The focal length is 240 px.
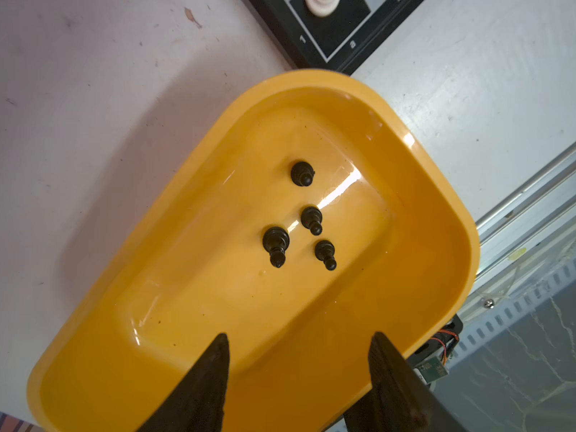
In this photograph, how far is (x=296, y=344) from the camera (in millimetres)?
216

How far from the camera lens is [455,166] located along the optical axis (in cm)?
18.0

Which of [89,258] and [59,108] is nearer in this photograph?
[59,108]

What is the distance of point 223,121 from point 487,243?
0.24m

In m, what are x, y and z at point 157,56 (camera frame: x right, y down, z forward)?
(-0.074, -0.085, 0.139)

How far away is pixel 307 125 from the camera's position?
6.04 inches

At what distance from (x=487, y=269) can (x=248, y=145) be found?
9.37 inches

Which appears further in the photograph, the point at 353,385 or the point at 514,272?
the point at 514,272

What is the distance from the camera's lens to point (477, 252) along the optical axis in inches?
5.07

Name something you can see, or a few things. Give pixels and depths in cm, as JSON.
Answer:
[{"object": "board", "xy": [325, 40], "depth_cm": 12.9}, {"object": "yellow tray", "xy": [212, 298], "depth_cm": 19.8}]

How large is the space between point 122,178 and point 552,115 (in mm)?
312

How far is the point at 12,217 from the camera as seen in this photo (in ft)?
0.54

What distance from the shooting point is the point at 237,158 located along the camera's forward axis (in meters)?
0.16

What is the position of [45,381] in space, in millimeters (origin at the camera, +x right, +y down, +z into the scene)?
(-125, 80, 131)

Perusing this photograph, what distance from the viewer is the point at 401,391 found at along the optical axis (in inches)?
2.50

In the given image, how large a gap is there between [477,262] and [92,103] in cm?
23.7

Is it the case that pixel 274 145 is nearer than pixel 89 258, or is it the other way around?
pixel 274 145

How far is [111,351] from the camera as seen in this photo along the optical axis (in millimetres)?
174
